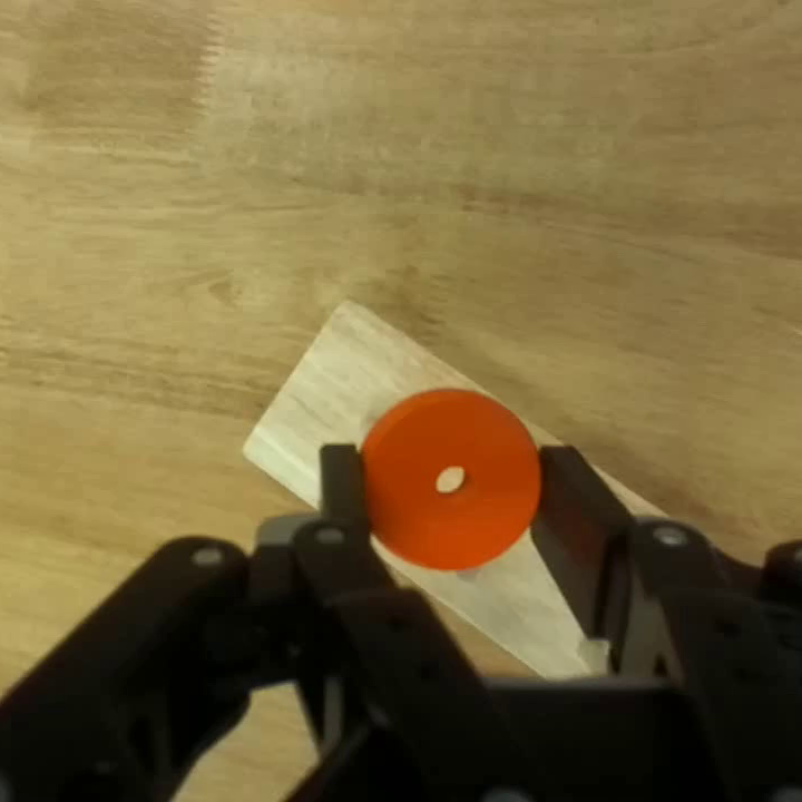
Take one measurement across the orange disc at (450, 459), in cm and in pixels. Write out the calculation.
Physical size: about 3.8 cm
Edges: (443, 389), (461, 569)
Size in the image = sqrt((461 - 443)^2 + (569 - 389)^2) = 181 px
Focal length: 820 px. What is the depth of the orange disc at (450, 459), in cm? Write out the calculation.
Distance from the camera = focal length * physical size / size in the image = 820 * 3.8 / 181 = 17.2 cm
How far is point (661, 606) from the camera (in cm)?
10.0
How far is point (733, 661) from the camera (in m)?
0.091
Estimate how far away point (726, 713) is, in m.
0.081
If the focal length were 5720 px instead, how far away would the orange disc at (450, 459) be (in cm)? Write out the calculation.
Distance from the camera = focal length * physical size / size in the image = 5720 * 3.8 / 181 = 120.1 cm
